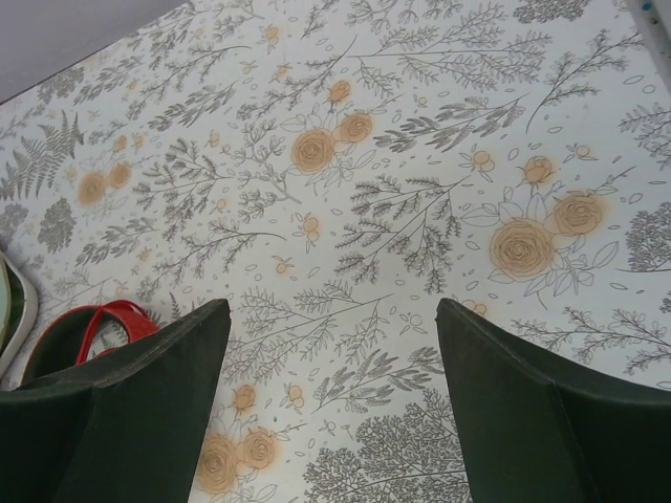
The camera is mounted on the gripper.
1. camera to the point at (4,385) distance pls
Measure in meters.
0.430 meters.
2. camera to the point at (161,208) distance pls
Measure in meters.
0.399 meters.
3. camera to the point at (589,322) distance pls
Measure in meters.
0.251 meters.
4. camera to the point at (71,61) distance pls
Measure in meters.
0.516 meters.
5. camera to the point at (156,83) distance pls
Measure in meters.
0.440 meters.
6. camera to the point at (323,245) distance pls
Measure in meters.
0.328 meters.
